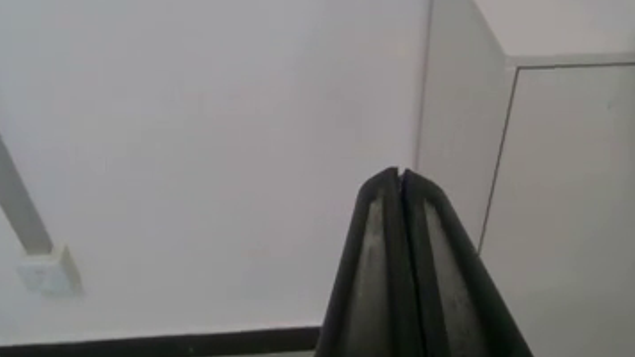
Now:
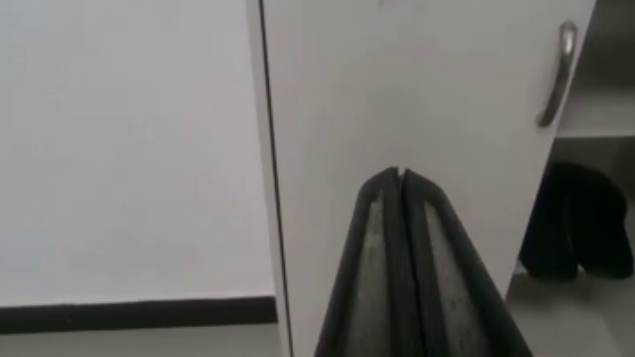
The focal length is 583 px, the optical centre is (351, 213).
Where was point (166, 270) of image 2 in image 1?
[290, 301]
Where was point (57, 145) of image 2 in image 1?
[211, 193]
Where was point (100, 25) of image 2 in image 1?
[268, 89]
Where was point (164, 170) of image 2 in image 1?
[304, 213]
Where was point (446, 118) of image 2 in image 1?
out of view
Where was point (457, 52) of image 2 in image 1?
out of view
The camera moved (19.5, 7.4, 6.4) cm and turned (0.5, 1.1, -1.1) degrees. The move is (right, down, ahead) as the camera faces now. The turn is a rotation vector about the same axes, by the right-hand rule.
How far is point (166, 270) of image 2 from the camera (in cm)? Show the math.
In image 1: (290, 301)
Lens distortion: small
Corrected for the turn = (290, 301) rotated by (-0.5, -1.1, 1.1) degrees = (277, 305)
Disparity in x = 277 − 166 = 111 px
Pixels from centre = 277 − 351 = -74 px
Depth = (focal length × move right − pixels from centre × move ahead) ÷ disparity = (583 × 19.5 − (-74) × 6.4) ÷ 111 = (11368.5 − (-473.6)) ÷ 111 = 11842.1 ÷ 111 = 106.7 cm
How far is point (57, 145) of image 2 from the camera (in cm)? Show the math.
In image 1: (211, 193)
Lens distortion: small
Corrected for the turn = (211, 193) rotated by (-0.5, -1.1, 1.1) degrees = (200, 195)
Disparity in x = 200 − 57 = 143 px
Pixels from centre = 200 − 351 = -151 px
Depth = (focal length × move right − pixels from centre × move ahead) ÷ disparity = (583 × 19.5 − (-151) × 6.4) ÷ 143 = (11368.5 − (-966.4)) ÷ 143 = 12334.9 ÷ 143 = 86.3 cm
